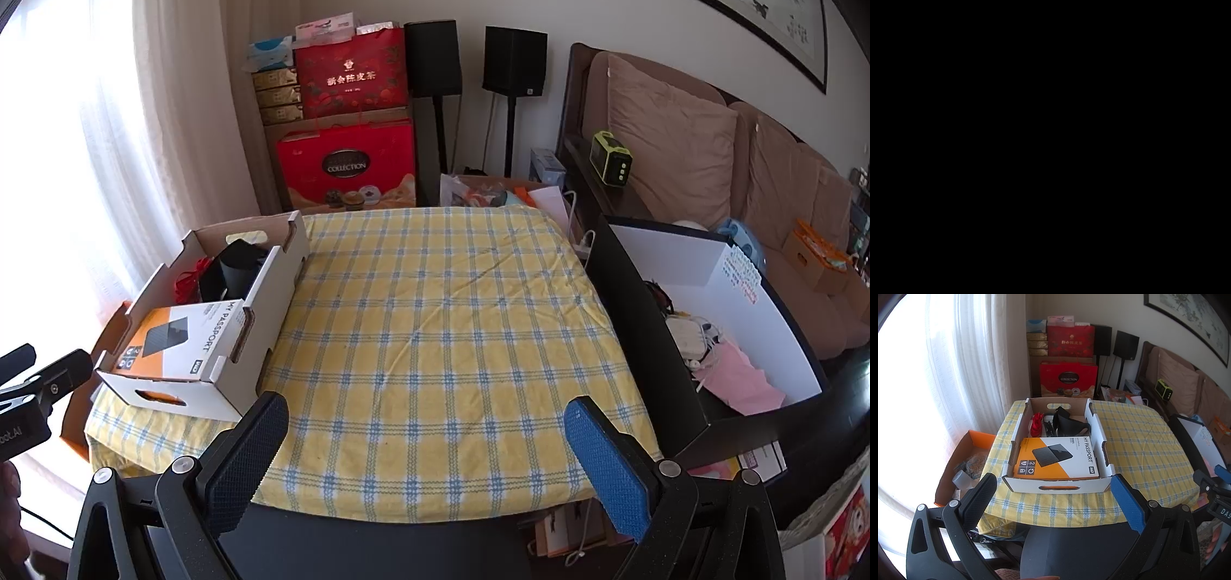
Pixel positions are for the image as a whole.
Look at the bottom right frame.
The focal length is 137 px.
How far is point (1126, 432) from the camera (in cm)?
36.1
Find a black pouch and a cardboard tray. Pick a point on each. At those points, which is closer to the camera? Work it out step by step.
Black pouch: pixel (1070, 426), depth ≈ 32.0 cm
Cardboard tray: pixel (1059, 487), depth ≈ 21.6 cm
Depths: 21.6 < 32.0
Answer: cardboard tray
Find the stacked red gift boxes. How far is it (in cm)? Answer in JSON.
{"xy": [1068, 378], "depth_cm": 71.9}
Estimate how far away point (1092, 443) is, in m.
0.31
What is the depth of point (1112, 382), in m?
1.10
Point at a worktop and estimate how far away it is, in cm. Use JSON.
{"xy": [1138, 447], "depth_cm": 31.6}
